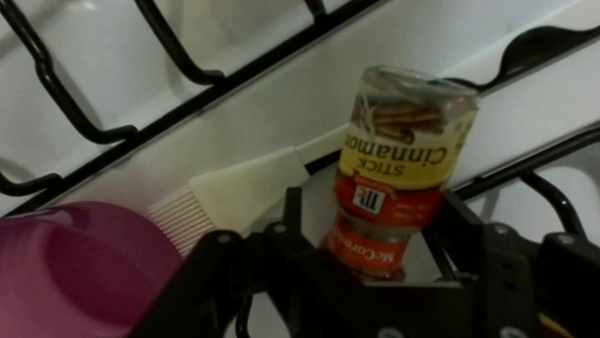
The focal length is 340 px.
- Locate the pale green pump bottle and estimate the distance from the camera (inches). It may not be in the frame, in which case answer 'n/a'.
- n/a
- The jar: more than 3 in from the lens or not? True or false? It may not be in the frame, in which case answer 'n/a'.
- True.
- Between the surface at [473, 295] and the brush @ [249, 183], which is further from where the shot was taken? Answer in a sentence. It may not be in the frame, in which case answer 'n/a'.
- The brush @ [249, 183] is the farther one.
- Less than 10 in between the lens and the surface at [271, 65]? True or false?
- True.
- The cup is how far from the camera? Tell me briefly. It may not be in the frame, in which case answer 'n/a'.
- 8.7 in.
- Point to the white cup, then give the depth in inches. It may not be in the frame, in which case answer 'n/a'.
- n/a
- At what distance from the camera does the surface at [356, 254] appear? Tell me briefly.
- Roughly 6.4 in from the viewpoint.
